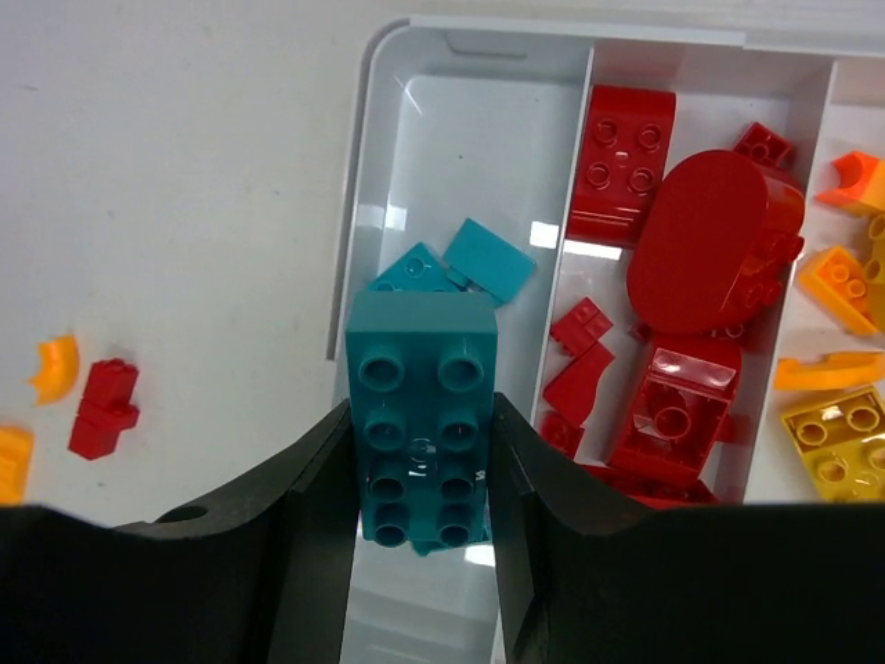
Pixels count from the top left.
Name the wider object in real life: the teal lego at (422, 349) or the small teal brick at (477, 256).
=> The teal lego.
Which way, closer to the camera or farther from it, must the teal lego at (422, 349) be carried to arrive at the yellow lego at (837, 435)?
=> Farther.
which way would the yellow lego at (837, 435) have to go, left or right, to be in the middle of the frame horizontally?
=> Left.
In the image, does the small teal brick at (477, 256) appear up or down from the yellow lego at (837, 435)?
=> Up.
